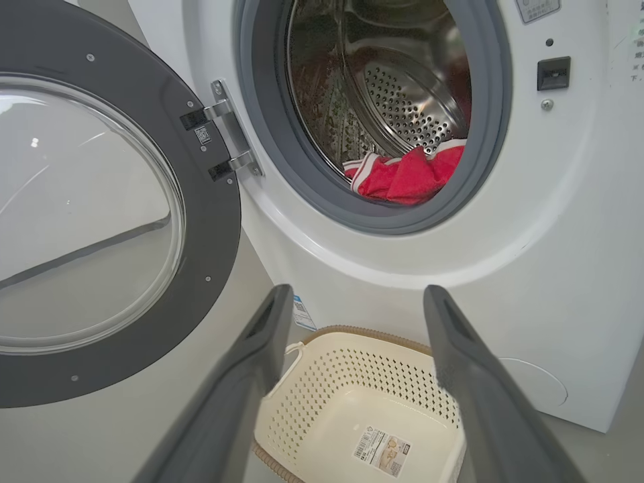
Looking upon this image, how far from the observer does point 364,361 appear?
1.760ft

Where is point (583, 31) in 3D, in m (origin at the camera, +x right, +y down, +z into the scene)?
(0.174, -0.141, 0.199)

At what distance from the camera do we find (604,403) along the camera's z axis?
0.343 m

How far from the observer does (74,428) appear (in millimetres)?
712

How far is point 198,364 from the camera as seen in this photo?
30.15 inches

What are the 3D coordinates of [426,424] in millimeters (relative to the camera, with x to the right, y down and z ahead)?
(158, 278, 477)

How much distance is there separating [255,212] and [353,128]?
0.263 meters

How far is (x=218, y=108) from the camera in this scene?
0.452m

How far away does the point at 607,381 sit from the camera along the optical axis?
324mm

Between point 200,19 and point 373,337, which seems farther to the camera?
point 373,337

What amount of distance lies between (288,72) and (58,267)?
0.369m

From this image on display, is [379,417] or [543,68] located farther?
[379,417]

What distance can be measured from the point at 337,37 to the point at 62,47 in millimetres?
409

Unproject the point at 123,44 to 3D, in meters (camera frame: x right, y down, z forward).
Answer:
(-0.220, -0.219, 0.372)

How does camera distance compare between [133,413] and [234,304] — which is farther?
[234,304]

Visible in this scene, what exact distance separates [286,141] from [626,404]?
59.9cm

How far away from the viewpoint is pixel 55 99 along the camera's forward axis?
13.69 inches

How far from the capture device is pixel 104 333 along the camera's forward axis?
0.420 m

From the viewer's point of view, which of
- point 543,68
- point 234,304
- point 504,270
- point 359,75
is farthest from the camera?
point 234,304

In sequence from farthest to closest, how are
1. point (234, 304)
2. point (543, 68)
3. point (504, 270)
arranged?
point (234, 304) > point (504, 270) > point (543, 68)

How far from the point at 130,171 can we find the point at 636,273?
0.525 meters

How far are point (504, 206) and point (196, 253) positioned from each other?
390 millimetres

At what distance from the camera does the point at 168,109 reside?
413 mm
